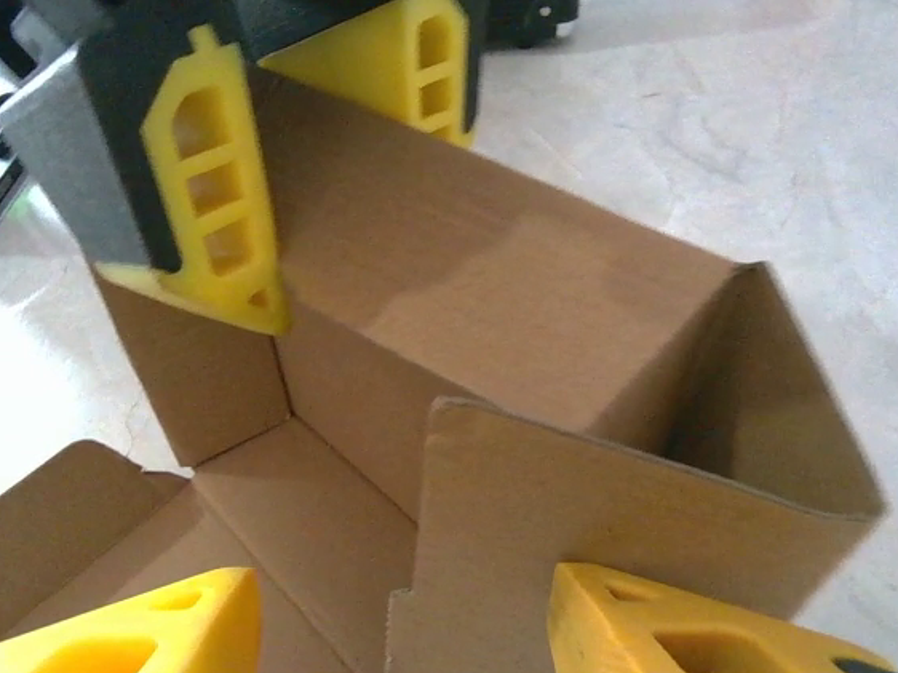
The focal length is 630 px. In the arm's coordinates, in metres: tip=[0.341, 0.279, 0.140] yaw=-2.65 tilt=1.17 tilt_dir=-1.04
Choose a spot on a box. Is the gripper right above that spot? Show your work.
Box: at (516, 381)
Going straight down, the gripper lands at: (419, 667)
Error right in the image ~ 0.019 m
Error up in the image ~ 0.026 m
Image right, in the arm's axes = (cos(yaw), sin(yaw)) = (cos(-2.65), sin(-2.65)) = (-0.882, -0.472)
Image up, in the arm's axes = (-sin(yaw), cos(yaw)) = (0.472, -0.882)
Move = error right * image right + error up * image up = 0.019 * (-0.882, -0.472) + 0.026 * (0.472, -0.882) = (-0.004, -0.032) m
Target = tip + move = (0.341, 0.279) + (-0.004, -0.032) = (0.337, 0.247) m
Distance to move = sqrt((-0.004)**2 + (-0.032)**2) = 0.032 m
Lined up (within 0.02 m)? 0.032 >= 0.02, so no
